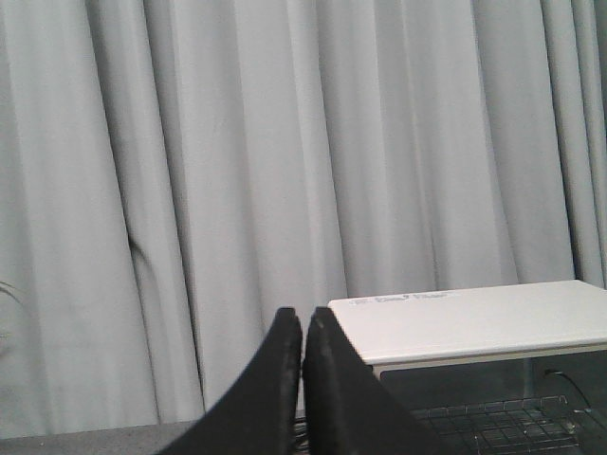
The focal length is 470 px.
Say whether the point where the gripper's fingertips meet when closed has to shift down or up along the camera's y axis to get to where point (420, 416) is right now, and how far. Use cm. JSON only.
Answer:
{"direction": "down", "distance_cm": 23.7}

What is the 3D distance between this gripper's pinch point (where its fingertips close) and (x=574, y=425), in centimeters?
60.7

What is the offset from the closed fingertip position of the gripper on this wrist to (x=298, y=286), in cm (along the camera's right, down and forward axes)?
(-0.9, 9.6, 65.3)

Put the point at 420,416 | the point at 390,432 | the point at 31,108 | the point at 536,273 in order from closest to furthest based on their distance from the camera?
the point at 390,432 < the point at 420,416 < the point at 31,108 < the point at 536,273

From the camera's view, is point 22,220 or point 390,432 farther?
point 22,220

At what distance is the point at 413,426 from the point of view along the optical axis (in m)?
0.07

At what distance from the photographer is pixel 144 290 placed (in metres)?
0.75

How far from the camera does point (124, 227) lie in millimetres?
738

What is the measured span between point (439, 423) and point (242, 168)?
0.46 metres

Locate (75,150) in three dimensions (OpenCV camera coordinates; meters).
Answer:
(-0.347, -0.089, 0.715)

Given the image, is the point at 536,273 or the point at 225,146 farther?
the point at 536,273

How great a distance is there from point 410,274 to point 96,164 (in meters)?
0.52

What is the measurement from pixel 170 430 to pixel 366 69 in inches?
25.11

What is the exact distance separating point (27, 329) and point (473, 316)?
2.155 ft

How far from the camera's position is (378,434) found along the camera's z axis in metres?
0.07

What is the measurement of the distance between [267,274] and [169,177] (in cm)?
22.1

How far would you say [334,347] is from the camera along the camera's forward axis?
0.297 ft

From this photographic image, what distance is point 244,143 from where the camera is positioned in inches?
29.61

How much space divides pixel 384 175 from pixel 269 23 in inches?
11.80

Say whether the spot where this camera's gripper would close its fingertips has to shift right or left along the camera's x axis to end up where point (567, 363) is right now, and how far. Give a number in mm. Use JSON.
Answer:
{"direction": "right", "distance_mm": 328}

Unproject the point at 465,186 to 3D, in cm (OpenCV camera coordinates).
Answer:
(25.8, -3.6, 75.0)

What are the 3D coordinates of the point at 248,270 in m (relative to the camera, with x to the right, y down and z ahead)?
(-0.088, 0.100, 0.749)

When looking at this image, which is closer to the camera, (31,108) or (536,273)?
(31,108)

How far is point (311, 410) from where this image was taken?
95mm

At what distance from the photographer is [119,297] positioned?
0.73 m

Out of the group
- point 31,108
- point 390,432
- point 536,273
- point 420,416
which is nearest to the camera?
point 390,432

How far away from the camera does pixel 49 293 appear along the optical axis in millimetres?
742
